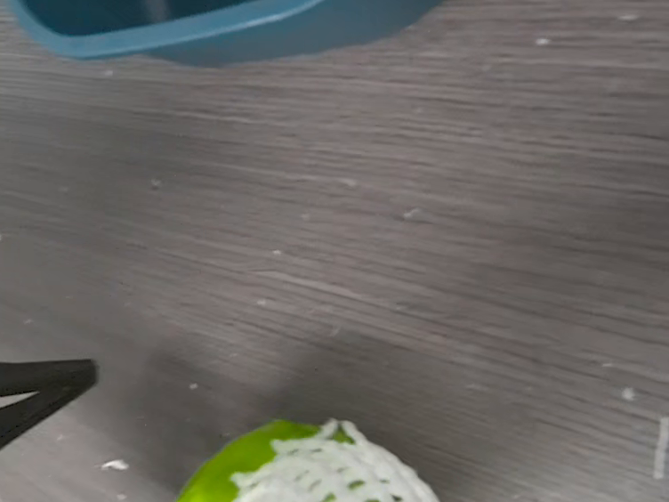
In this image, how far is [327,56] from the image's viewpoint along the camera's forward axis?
22.0 cm

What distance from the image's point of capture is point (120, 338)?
27.6 cm

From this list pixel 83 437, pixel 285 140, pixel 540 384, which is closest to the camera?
pixel 540 384

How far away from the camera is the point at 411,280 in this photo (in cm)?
20.4

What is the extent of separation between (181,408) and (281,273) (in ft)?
0.26

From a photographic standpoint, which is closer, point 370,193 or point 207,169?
point 370,193

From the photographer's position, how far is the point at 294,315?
0.745ft

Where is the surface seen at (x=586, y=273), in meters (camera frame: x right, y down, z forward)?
(0.072, 0.007, 0.178)

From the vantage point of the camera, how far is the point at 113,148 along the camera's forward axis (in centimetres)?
27.6

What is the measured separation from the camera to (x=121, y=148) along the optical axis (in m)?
0.27

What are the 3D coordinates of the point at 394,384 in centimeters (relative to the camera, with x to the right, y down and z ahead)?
(2.0, 4.4, 20.7)

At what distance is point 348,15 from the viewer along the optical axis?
0.16 meters

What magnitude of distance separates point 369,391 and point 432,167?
75 millimetres

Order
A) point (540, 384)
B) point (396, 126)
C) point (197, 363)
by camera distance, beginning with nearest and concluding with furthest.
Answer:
point (540, 384)
point (396, 126)
point (197, 363)

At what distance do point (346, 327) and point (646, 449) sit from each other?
0.328 feet

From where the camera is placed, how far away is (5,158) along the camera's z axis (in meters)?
0.32

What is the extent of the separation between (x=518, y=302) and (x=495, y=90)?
6.1 cm

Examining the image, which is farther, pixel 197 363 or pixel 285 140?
pixel 197 363

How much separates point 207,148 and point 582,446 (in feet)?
0.57

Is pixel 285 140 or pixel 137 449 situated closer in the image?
pixel 285 140

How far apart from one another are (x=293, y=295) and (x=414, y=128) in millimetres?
72

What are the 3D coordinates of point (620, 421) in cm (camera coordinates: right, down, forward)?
(8.2, 4.6, 17.3)

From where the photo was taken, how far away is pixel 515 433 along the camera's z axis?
0.612 ft
